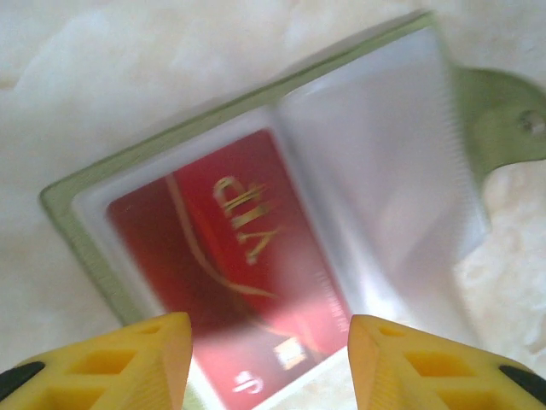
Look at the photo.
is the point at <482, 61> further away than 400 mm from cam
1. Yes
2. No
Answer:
2. No
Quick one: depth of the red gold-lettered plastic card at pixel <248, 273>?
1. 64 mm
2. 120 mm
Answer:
2. 120 mm
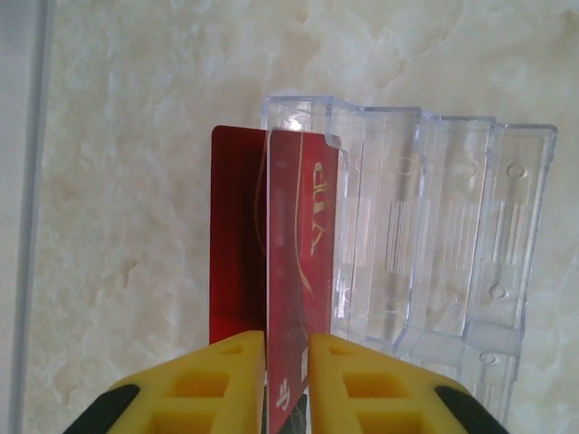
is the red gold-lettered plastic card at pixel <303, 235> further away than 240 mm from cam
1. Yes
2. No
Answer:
2. No
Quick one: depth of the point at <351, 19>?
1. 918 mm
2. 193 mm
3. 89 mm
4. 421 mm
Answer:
2. 193 mm
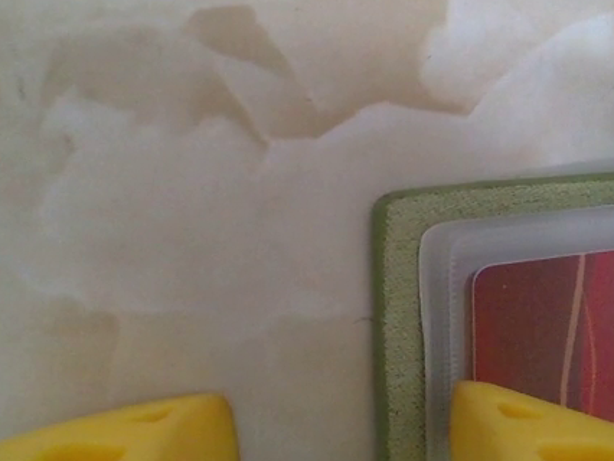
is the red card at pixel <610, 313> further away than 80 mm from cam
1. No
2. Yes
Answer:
2. Yes
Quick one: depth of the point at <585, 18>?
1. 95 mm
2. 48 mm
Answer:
1. 95 mm
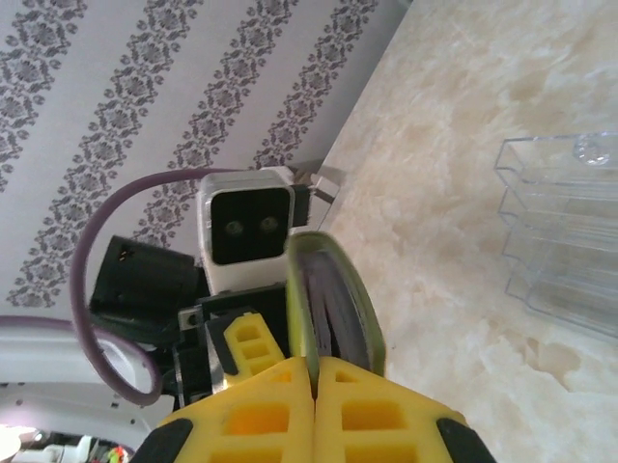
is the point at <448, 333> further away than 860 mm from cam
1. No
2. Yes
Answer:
1. No
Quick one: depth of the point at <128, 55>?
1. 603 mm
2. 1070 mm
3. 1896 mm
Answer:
1. 603 mm
